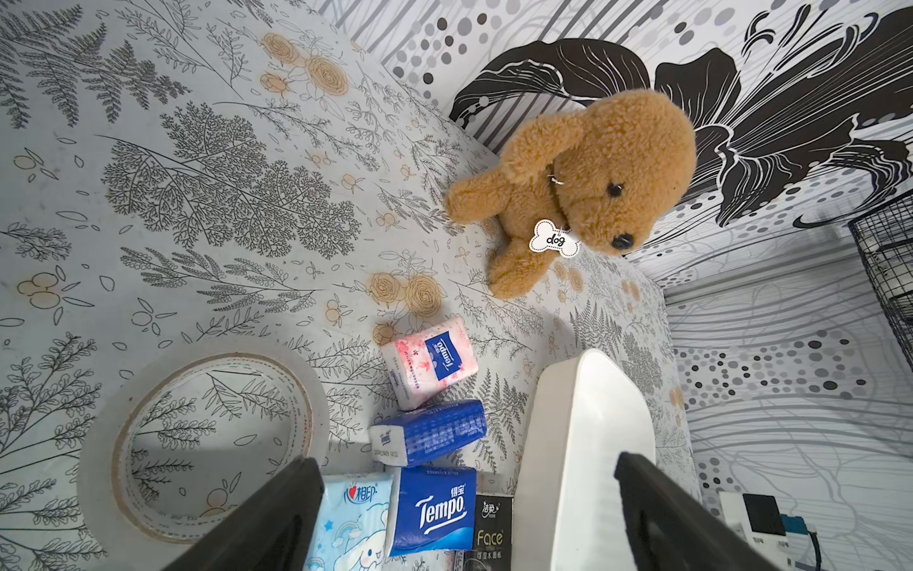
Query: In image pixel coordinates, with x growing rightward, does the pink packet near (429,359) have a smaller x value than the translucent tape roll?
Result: No
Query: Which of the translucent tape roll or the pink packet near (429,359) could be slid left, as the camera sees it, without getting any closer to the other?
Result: The translucent tape roll
